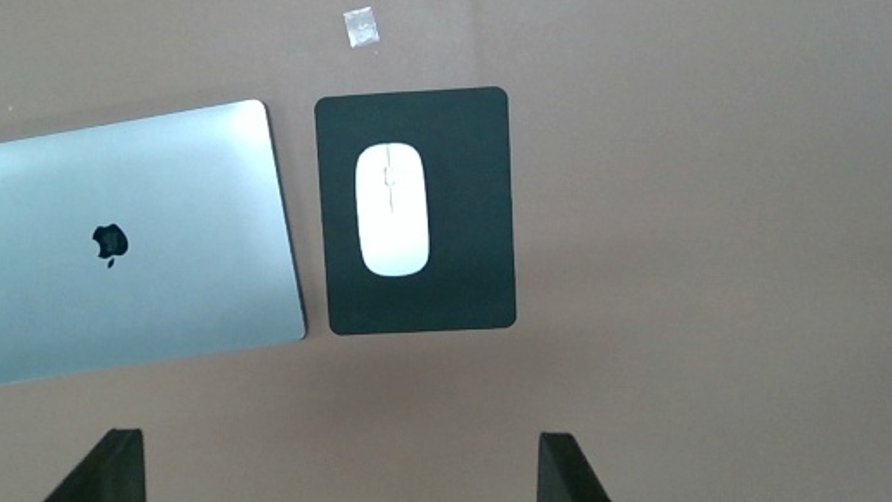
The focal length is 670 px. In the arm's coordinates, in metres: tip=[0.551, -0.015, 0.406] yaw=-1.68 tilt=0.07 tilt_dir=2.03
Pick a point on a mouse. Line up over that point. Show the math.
Mouse: pixel (392, 209)
Spot straight below the gripper: (401, 207)
Offset right in the image ≈ -0.008 m
Offset up in the image ≈ -0.003 m
Image right, in the arm's axes = (cos(yaw), sin(yaw)) = (cos(-1.68), sin(-1.68)) = (-0.109, -0.994)
Image up, in the arm's axes = (-sin(yaw), cos(yaw)) = (0.994, -0.109)
Move = offset right × image right + offset up × image up = -0.008 × (-0.109, -0.994) + (-0.003) × (0.994, -0.109) = (-0.002, 0.008) m
Target = tip + move = (0.551, -0.015) + (-0.002, 0.008) = (0.549, -0.007) m
Length of the move = √((-0.002)² + 0.008²) = 0.008 m
Lined up to begin with (within 0.02 m)? 0.008 < 0.02, so yes
